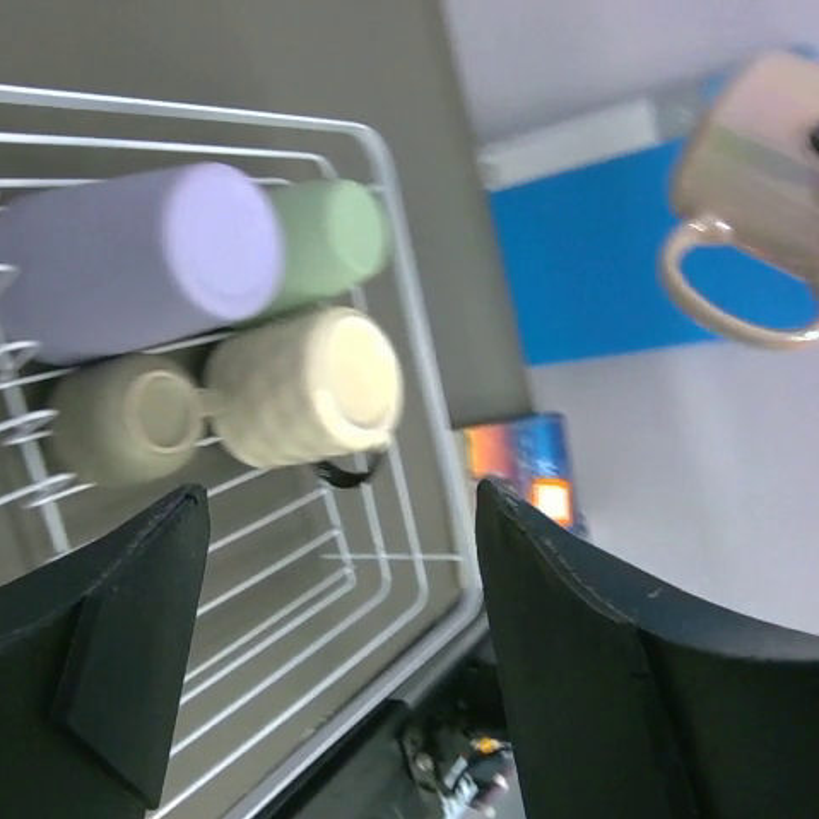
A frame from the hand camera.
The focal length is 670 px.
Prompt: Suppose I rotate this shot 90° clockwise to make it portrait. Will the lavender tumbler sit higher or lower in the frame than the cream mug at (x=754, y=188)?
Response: Higher.

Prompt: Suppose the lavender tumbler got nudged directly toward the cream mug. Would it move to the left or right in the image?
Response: Right.

